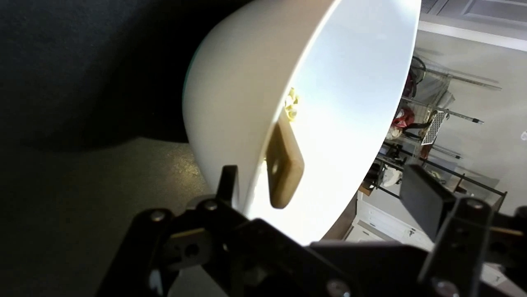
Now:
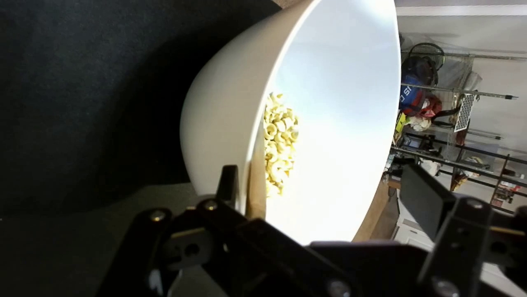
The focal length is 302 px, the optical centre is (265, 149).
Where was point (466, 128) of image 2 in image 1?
[431, 144]
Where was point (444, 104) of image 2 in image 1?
[416, 118]
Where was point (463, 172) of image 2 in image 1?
hidden
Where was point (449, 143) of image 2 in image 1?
[414, 155]
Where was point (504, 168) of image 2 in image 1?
[458, 186]
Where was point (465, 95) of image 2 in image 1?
[437, 111]
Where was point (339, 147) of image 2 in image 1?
[334, 133]
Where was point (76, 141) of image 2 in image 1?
[75, 73]
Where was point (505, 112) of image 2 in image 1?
[469, 134]
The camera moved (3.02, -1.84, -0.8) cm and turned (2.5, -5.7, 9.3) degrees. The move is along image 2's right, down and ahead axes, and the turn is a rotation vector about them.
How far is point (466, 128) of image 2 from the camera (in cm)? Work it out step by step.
Same point in image 1: (431, 144)
Lens distortion: small
Without the rotation = (431, 144) rotated by (-2.5, 5.7, -9.3) degrees = (470, 126)
Parallax in x = 470 - 466 = 4 px, too small to triangulate
Depth by eye ≈ 251.5 cm
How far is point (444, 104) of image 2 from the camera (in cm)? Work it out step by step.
Same point in image 1: (416, 118)
Lens distortion: small
Without the rotation = (416, 118) rotated by (-2.5, 5.7, -9.3) degrees = (448, 102)
Parallax in x = 448 - 444 = 4 px, too small to triangulate
Depth by eye ≈ 243.4 cm
